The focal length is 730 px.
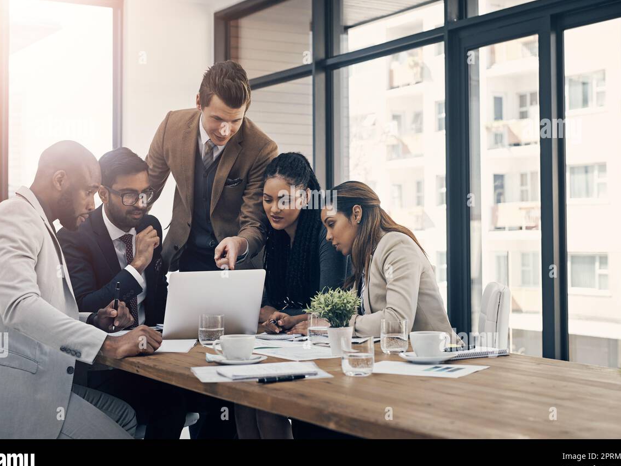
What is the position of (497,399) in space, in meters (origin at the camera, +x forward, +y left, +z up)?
(1.61, -0.41, -0.36)

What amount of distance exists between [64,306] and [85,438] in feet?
1.49

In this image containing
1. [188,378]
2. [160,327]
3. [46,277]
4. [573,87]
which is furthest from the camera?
[573,87]

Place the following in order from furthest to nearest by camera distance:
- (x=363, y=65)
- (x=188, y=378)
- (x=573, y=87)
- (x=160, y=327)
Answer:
(x=363, y=65), (x=573, y=87), (x=160, y=327), (x=188, y=378)

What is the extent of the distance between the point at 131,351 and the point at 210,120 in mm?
1816

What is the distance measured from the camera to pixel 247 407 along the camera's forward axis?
2439 millimetres

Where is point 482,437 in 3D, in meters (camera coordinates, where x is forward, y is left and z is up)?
(1.30, -0.30, -0.36)

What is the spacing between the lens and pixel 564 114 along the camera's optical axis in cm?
367

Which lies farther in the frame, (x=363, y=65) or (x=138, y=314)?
(x=363, y=65)

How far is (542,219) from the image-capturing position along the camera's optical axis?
12.1 feet

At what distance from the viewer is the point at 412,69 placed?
4513mm

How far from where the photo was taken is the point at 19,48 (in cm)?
530

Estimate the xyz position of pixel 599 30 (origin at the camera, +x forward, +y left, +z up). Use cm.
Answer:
(351, -139, 97)

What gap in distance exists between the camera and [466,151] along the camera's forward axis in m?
4.11

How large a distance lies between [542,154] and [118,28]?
11.6ft

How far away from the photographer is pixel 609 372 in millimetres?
1966

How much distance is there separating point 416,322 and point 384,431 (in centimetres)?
151

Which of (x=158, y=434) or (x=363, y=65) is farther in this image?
(x=363, y=65)

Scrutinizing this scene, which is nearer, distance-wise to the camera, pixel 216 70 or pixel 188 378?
pixel 188 378

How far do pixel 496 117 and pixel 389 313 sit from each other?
1.75 metres

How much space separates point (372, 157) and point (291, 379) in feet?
10.2

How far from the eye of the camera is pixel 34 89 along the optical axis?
17.5ft

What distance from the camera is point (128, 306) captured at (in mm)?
3020
